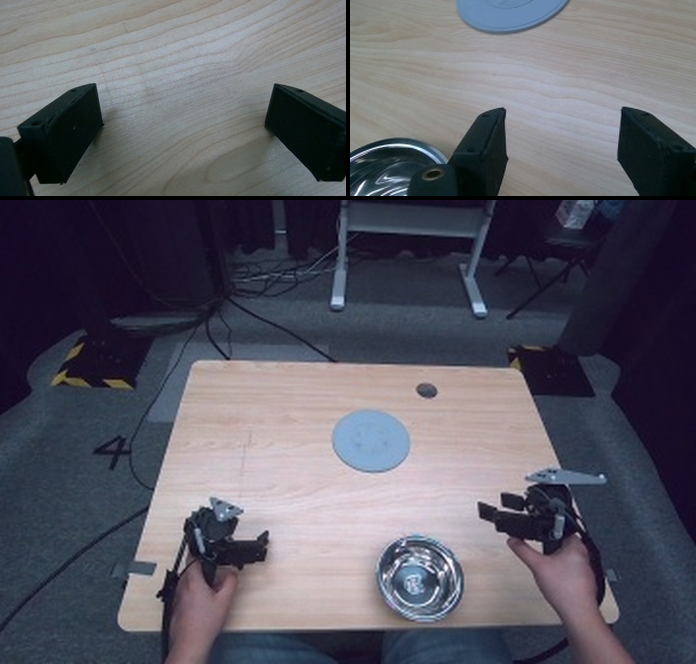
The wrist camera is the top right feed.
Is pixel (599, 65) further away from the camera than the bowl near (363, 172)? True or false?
True

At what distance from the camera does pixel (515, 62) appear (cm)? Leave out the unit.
28.0

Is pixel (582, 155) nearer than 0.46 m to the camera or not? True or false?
True

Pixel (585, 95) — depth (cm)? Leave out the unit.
24.1

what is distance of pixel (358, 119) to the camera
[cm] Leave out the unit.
28.6

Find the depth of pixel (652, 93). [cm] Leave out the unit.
22.7

